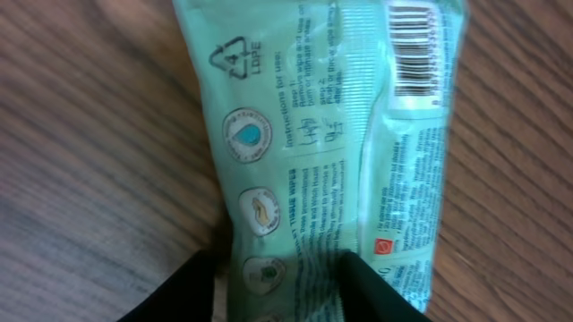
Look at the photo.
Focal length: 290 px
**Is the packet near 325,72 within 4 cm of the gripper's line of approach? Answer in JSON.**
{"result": false}

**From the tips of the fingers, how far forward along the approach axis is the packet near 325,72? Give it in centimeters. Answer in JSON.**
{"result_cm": 0.6}

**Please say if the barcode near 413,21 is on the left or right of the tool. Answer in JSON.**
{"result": "right"}

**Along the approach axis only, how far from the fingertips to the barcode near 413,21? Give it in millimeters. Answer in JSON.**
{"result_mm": 18}

